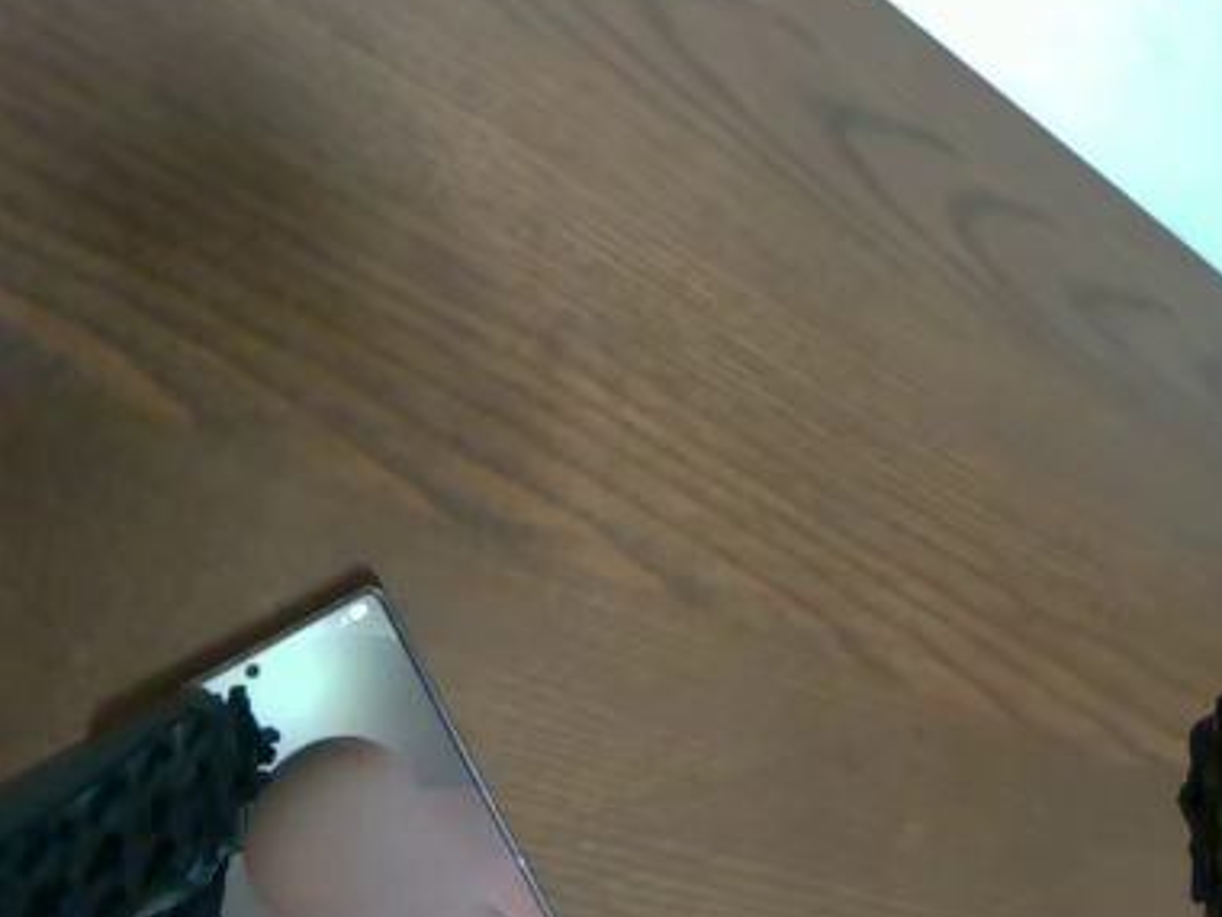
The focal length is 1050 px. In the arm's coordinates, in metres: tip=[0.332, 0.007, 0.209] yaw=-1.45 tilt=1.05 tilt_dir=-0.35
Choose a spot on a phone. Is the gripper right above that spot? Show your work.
Phone: pixel (377, 867)
Going straight down, the gripper lands at: (164, 810)
Error right in the picture ≈ 0.051 m
Error up in the picture ≈ -0.012 m
Picture right, in the arm's axes = (cos(yaw), sin(yaw)) = (cos(-1.45), sin(-1.45)) = (0.121, -0.993)
Picture up, in the arm's axes = (-sin(yaw), cos(yaw)) = (0.993, 0.121)
Move = error right * picture right + error up * picture up = 0.051 * (0.121, -0.993) + (-0.012) * (0.993, 0.121) = (-0.006, -0.052) m
Goal = tip + move = (0.332, 0.007) + (-0.006, -0.052) = (0.326, -0.045) m
Length of the move = sqrt((-0.006)^2 + (-0.052)^2) = 0.052 m
Lined up (within 0.02 m)? 0.052 >= 0.02, so no
